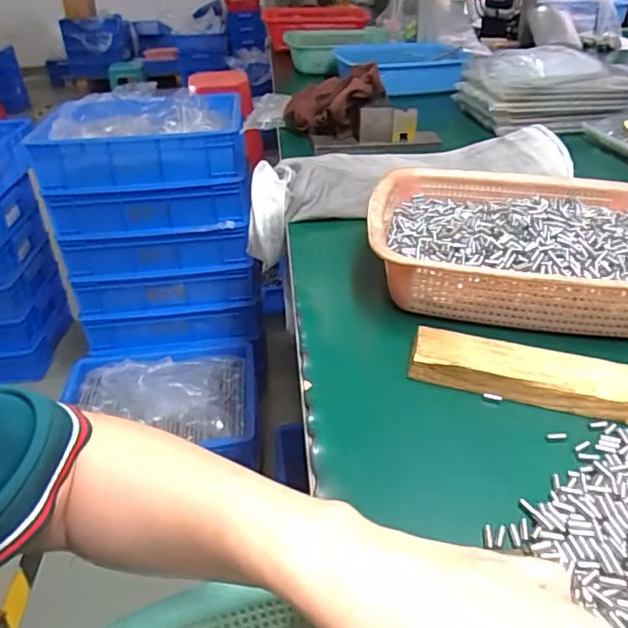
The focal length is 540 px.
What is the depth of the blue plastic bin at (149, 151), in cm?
111.8
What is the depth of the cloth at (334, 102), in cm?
89.2
